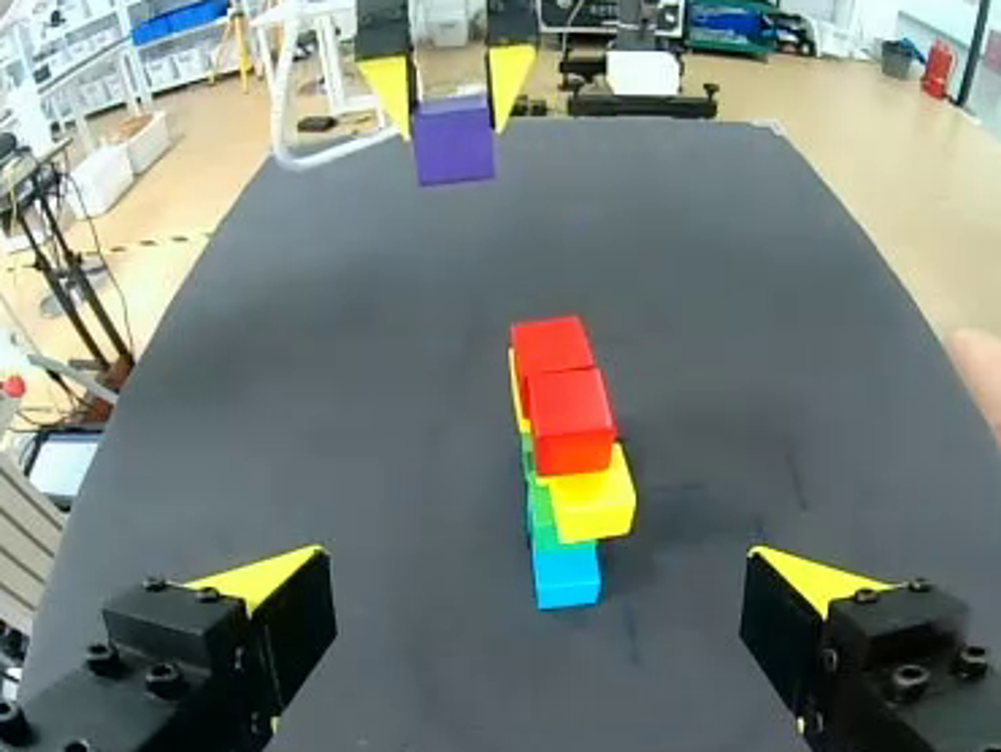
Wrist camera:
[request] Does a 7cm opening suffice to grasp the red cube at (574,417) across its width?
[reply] Yes
